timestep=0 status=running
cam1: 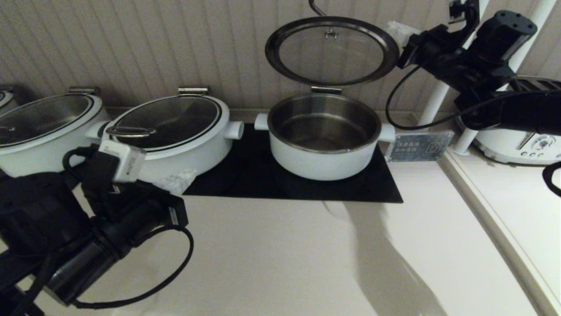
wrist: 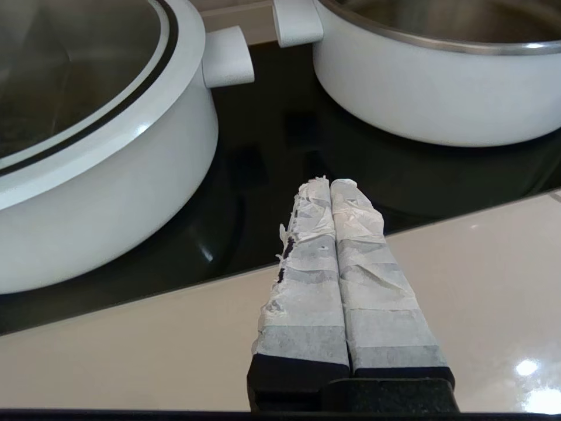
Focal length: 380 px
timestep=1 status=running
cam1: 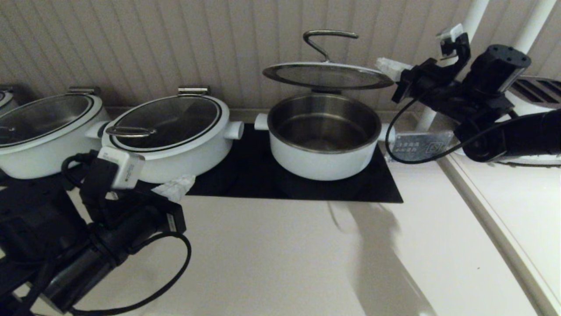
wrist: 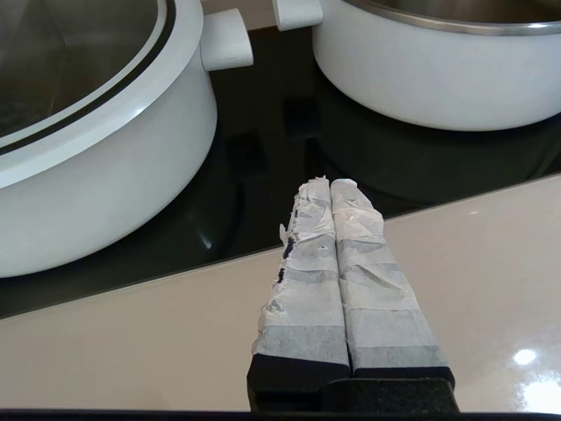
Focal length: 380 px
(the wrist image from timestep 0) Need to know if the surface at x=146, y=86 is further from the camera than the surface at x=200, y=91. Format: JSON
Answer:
{"value": false}
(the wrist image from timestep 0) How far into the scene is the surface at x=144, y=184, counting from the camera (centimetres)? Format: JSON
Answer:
{"value_cm": 27.8}
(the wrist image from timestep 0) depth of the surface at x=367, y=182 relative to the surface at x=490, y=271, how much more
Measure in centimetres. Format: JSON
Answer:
{"value_cm": 6.6}
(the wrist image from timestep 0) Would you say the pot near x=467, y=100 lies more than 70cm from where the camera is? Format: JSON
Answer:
{"value": false}
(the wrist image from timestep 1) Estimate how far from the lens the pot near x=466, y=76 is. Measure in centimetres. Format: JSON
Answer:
{"value_cm": 31.7}
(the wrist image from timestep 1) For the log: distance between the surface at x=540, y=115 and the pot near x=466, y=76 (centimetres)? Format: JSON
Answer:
{"value_cm": 10.0}
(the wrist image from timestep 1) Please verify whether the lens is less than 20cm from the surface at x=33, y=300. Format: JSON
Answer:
{"value": false}
